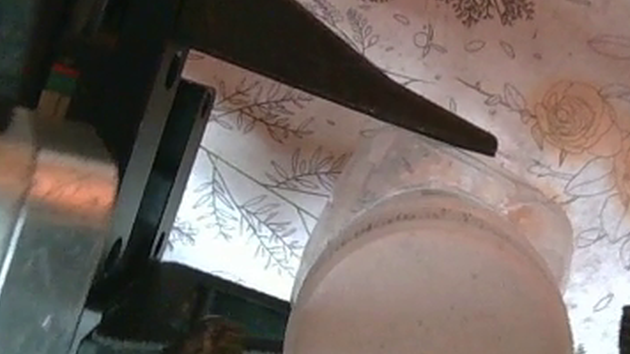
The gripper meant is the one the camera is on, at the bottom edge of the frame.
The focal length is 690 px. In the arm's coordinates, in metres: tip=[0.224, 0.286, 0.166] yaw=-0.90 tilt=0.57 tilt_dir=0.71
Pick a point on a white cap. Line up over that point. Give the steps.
White cap: pixel (430, 349)
Going straight down, the gripper lands at: (432, 346)
Offset right in the picture ~ 0.000 m
Offset up in the picture ~ 0.001 m
Picture right, in the arm's axes = (cos(yaw), sin(yaw)) = (cos(-0.90), sin(-0.90)) = (0.622, -0.783)
Picture up, in the arm's axes = (-sin(yaw), cos(yaw)) = (0.783, 0.622)
Move = offset right * picture right + offset up * picture up = 0.000 * (0.622, -0.783) + 0.001 * (0.783, 0.622) = (0.001, 0.001) m
New position = tip + move = (0.224, 0.286) + (0.001, 0.001) = (0.225, 0.287) m
Distance to move = sqrt(0.001**2 + 0.001**2) = 0.001 m
Lined up before moving (within 0.02 m)? 0.001 < 0.02, so yes
